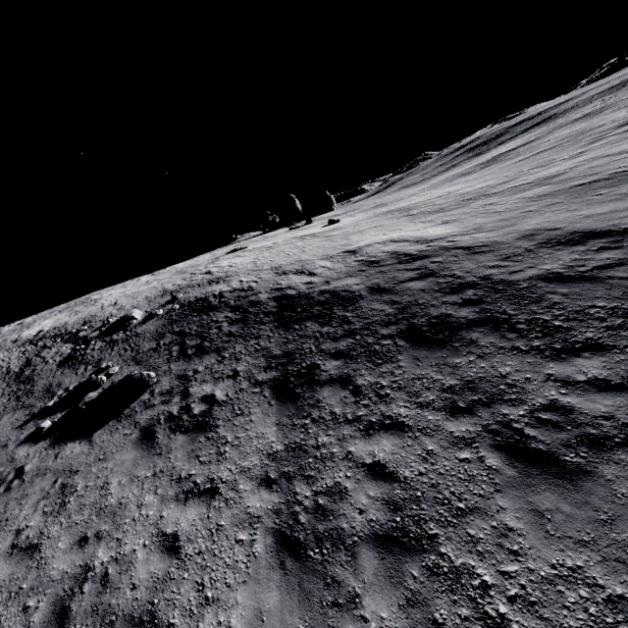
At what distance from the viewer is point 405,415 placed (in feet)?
21.6

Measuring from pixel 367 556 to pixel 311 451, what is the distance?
2.33 metres

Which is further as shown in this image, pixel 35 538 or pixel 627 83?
pixel 627 83

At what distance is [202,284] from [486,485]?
787 inches

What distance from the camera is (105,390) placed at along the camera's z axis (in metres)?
11.8

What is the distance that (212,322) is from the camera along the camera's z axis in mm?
15109

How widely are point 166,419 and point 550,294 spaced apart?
11.3 meters

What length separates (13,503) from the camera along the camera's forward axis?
8.27 m

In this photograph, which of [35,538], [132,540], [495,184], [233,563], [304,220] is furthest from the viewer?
[304,220]

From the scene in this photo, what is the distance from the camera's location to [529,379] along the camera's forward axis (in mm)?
6121

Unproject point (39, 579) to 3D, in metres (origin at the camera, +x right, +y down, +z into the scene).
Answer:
(-5.35, 5.17, 6.12)

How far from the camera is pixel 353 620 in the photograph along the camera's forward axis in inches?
158

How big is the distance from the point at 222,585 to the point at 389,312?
26.9ft

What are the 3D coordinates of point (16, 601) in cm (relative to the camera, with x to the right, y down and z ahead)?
(-558, 538, 588)

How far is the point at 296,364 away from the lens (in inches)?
388

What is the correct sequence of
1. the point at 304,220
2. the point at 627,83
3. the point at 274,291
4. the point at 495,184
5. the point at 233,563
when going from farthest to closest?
the point at 304,220, the point at 627,83, the point at 495,184, the point at 274,291, the point at 233,563

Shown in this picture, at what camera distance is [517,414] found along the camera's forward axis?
559cm

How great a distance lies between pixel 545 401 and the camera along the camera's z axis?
5574 millimetres

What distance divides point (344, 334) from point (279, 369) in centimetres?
243

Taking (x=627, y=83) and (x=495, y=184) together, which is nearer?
(x=495, y=184)

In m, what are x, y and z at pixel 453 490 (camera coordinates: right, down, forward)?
(2.18, 2.74, 4.89)

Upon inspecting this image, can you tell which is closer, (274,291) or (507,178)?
(274,291)

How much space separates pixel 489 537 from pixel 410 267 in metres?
10.6
